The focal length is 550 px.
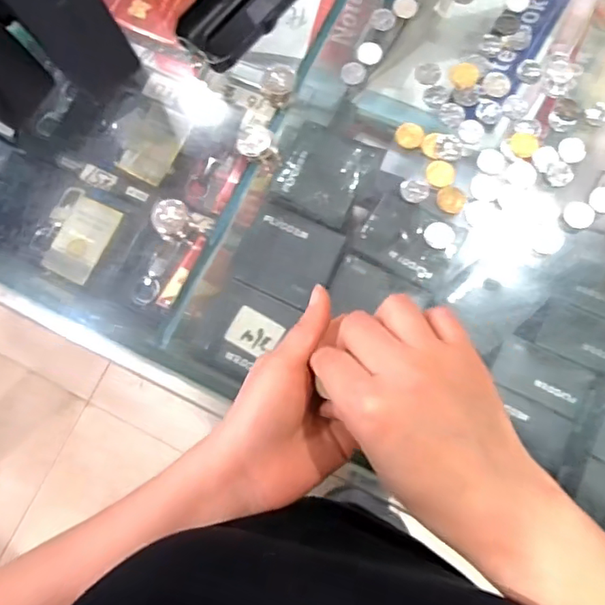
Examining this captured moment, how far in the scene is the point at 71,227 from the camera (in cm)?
59.3

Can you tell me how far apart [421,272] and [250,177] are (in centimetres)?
15.7

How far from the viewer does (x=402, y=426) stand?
0.246m

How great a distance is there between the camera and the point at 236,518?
0.977ft

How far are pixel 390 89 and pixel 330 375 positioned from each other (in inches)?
14.62

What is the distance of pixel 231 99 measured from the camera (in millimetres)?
617

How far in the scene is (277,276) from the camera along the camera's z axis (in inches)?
17.04

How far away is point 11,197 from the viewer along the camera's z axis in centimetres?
60.3

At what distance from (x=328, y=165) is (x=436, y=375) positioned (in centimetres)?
24.3

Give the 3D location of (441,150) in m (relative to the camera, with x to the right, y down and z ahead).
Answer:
(0.101, -0.110, 0.382)

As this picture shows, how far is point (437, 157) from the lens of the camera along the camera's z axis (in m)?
0.384

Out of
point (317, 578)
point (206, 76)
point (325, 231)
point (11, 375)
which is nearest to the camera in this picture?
point (317, 578)

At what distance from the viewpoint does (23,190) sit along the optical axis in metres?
0.608

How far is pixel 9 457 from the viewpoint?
1.391 metres

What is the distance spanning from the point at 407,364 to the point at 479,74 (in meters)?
0.251

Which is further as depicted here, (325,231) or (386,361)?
(325,231)

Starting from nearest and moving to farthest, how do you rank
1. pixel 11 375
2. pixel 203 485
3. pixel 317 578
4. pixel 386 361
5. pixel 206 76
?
1. pixel 317 578
2. pixel 386 361
3. pixel 203 485
4. pixel 206 76
5. pixel 11 375

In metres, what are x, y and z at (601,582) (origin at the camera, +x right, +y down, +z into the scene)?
(0.130, 0.121, 0.237)

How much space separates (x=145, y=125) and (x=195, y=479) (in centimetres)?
45.3

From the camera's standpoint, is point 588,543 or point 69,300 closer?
point 588,543

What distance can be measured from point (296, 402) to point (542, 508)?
132 mm

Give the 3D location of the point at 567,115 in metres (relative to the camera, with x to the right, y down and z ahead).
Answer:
(0.196, -0.138, 0.385)

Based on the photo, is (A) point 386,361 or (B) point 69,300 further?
(B) point 69,300
